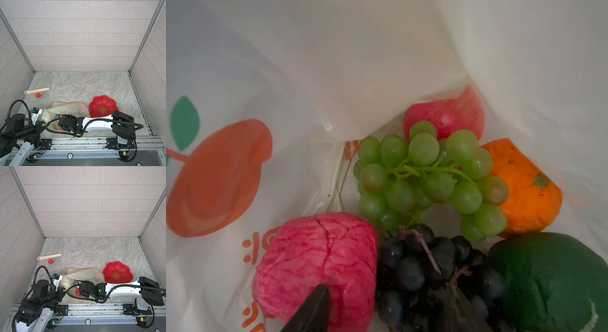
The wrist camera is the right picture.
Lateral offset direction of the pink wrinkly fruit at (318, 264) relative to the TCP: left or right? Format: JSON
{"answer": "left"}
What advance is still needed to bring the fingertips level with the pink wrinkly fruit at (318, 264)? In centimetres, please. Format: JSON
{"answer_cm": 0.8}
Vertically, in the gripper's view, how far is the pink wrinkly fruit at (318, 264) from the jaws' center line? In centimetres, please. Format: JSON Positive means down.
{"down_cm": -0.7}
